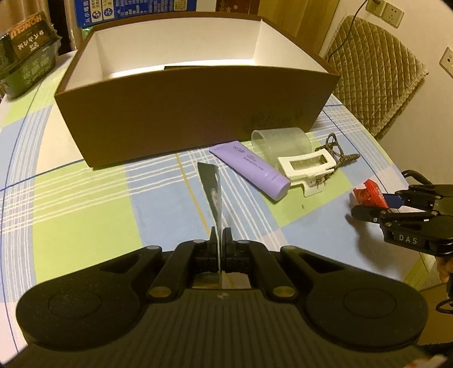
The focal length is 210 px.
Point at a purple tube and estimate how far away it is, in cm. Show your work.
Pixel: (251, 169)
Edge pixels: (242, 177), (259, 156)
Apparent size = √((259 − 242)² + (177 − 156)²) = 27 px
Real size ≈ 3.3 cm
Distance = focal length × real size ÷ apparent size = 210 × 3.3 ÷ 27 = 25.7 cm
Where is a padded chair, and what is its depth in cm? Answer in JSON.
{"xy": [373, 74], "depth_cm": 57.7}
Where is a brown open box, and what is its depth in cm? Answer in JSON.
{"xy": [192, 113], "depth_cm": 21.8}
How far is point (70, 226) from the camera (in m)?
0.192
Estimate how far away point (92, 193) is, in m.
0.219
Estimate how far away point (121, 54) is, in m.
0.319
